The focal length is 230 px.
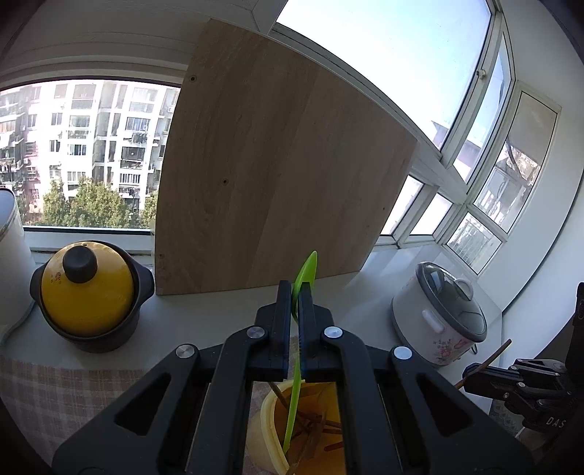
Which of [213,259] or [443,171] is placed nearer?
[213,259]

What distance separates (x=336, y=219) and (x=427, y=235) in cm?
122.1

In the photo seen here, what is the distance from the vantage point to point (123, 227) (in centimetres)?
35.5

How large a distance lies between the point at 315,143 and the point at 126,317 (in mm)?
365

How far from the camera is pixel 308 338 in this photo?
76 mm

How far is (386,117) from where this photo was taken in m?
0.385

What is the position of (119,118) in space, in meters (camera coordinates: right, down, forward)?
(-0.275, -0.178, 0.243)

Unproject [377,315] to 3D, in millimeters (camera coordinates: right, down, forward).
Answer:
(215, 216, 512)

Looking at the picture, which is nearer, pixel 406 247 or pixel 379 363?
pixel 379 363

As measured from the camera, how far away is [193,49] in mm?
187

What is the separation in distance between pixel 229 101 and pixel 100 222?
341mm

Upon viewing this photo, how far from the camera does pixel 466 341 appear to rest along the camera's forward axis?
12.97 inches

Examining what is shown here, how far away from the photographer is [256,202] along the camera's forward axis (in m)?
0.337

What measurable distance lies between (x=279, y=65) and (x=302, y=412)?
46.2 centimetres

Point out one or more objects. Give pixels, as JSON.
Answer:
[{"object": "yellow holder", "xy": [266, 431]}, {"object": "yellow-lidded pot", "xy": [87, 292]}, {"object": "green spoon", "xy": [297, 351]}]

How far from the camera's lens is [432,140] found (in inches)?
27.75

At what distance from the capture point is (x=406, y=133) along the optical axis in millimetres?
446

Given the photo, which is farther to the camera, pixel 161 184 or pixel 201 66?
pixel 161 184
